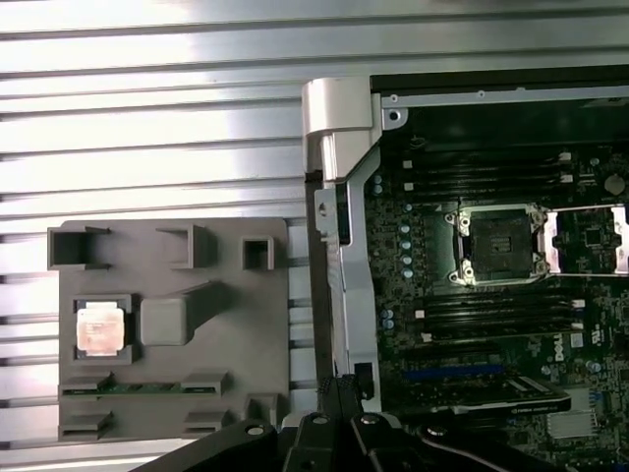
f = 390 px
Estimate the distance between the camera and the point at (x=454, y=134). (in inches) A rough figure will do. 12 in.
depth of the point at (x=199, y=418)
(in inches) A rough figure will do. 14 in.
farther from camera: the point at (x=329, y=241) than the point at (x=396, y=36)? No.
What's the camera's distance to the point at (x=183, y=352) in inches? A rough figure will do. 15 in.
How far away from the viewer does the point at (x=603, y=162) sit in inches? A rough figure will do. 15 in.
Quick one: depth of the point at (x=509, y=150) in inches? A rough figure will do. 14 in.
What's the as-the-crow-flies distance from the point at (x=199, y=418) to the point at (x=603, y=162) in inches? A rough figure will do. 18 in.
